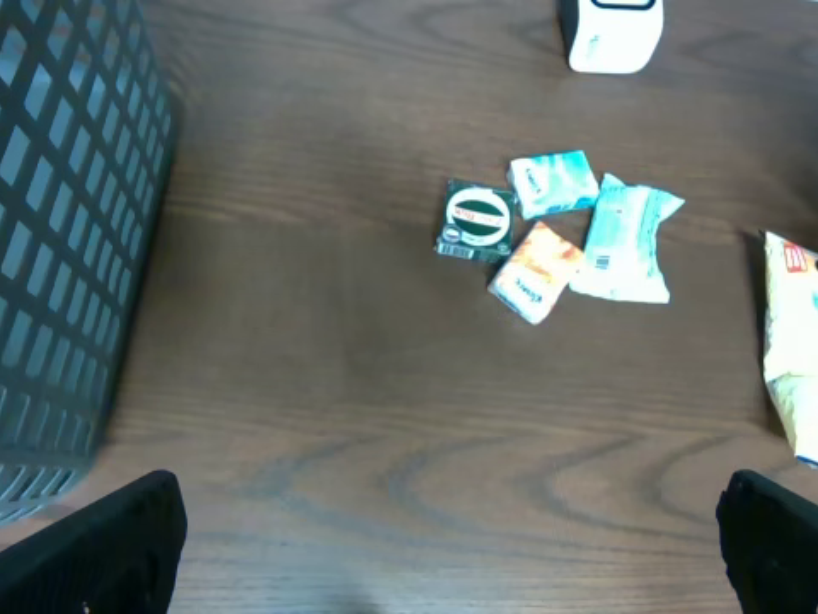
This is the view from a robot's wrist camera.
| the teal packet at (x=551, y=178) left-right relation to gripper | Right. |
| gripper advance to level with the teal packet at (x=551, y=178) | 0.426 m. |
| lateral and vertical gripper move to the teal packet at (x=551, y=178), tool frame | Right: 0.092 m, then down: 0.042 m. |
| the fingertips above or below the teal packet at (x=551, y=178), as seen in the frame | Below. |
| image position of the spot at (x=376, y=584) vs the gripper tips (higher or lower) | Lower. |
